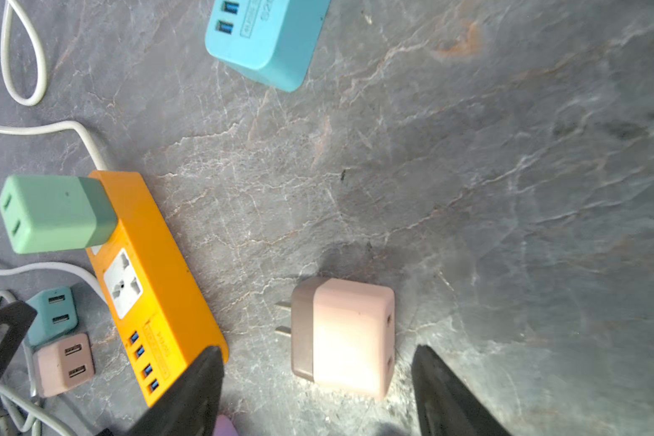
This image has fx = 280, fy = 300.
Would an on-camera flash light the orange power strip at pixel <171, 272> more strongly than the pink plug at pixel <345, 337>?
no
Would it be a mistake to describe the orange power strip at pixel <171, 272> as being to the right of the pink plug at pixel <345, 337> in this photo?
yes
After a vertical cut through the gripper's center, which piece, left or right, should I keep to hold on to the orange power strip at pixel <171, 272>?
left
